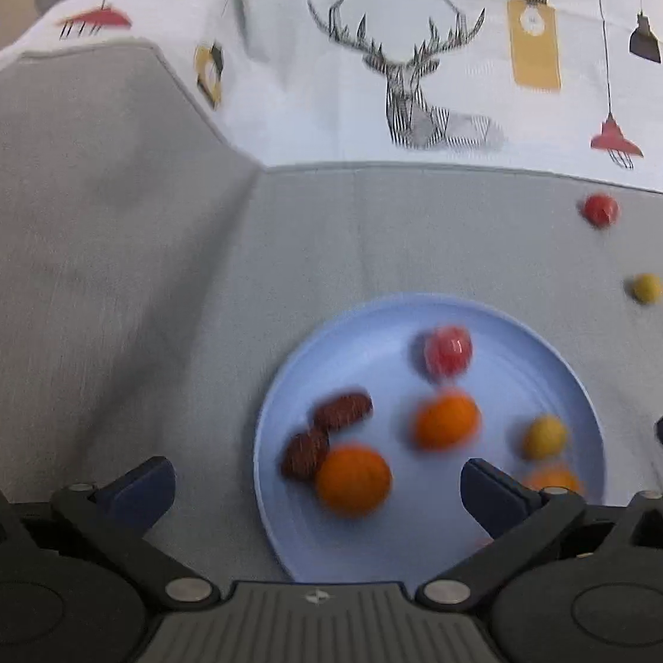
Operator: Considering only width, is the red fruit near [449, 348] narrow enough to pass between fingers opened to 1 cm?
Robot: no
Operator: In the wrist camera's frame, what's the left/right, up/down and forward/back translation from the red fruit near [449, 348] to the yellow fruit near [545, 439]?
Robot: right: 5.2 cm, down: 5.1 cm and back: 2.3 cm
